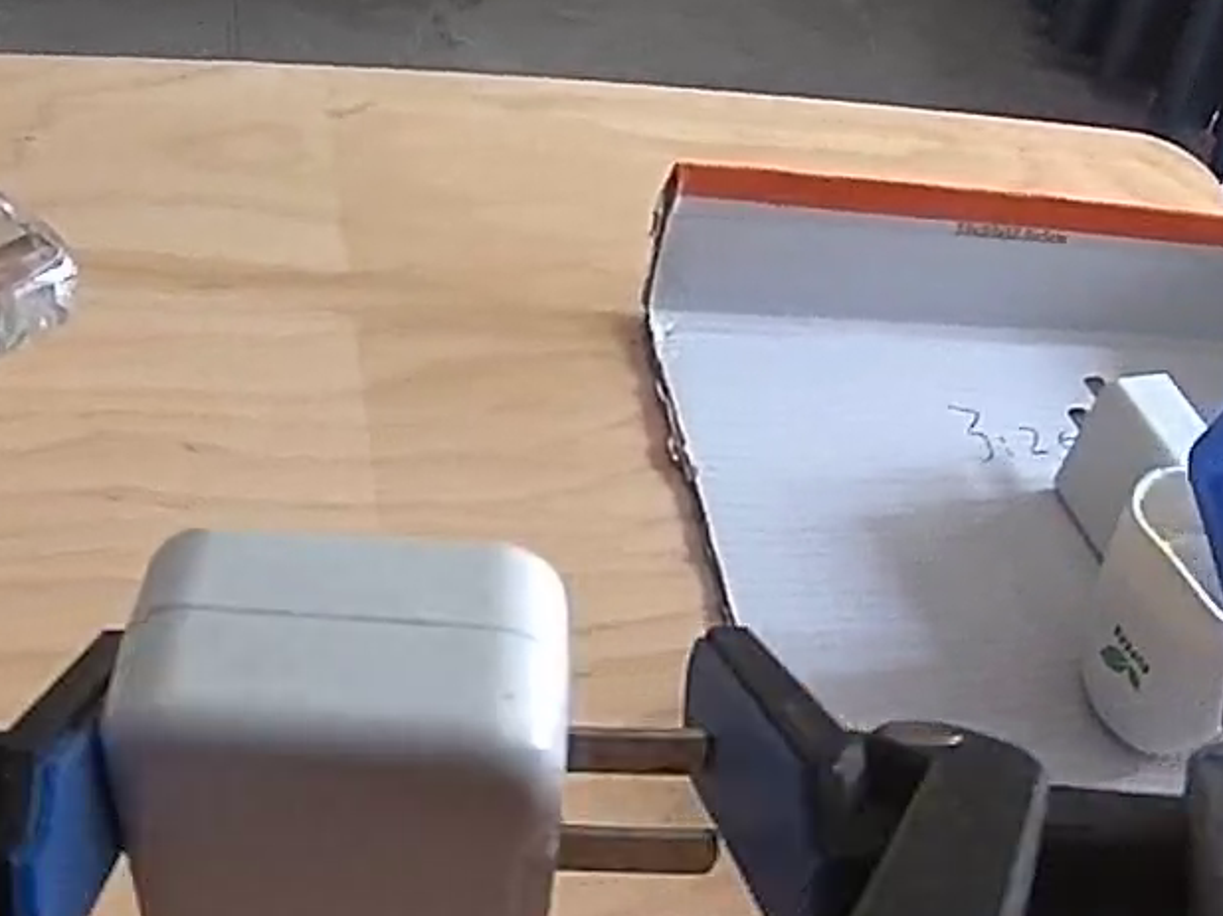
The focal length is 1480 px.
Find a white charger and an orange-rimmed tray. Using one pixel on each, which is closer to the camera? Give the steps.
White charger: at (341, 750), depth ≈ 11.3 cm
Orange-rimmed tray: at (1010, 246), depth ≈ 40.4 cm
Depths: 11.3 < 40.4
Closer to the camera: white charger
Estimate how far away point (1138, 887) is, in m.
0.086
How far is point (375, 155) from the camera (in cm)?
45.5
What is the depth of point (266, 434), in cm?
35.6
